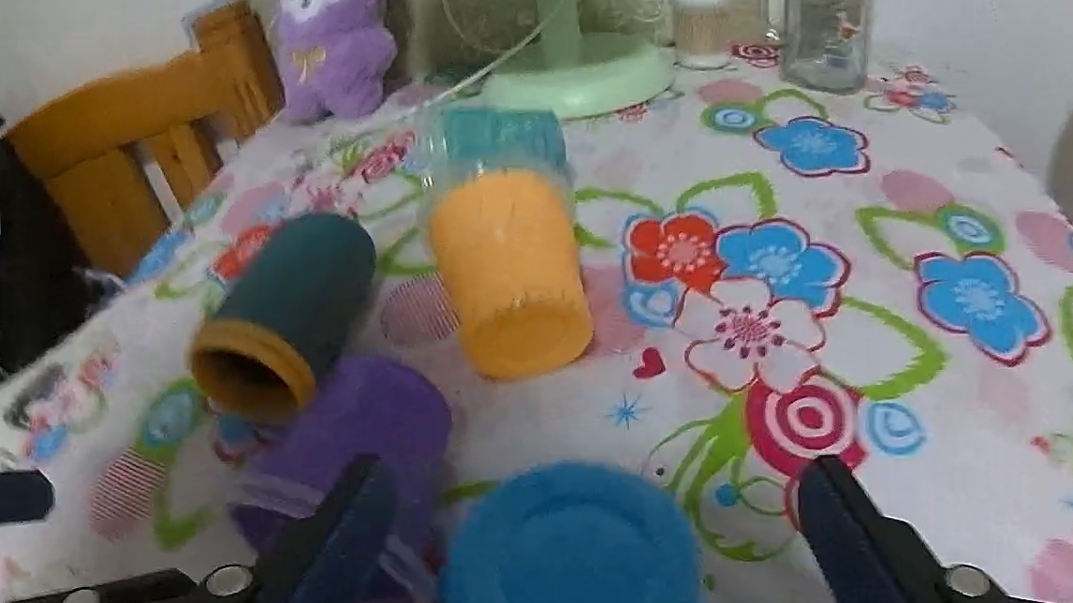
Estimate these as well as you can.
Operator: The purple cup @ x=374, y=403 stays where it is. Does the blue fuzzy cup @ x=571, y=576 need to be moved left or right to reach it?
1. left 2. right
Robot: 1.
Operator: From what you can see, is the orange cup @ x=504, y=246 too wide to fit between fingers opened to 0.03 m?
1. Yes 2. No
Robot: 1.
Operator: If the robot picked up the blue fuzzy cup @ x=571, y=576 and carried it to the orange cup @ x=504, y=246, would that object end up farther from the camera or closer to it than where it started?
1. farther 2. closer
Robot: 1.
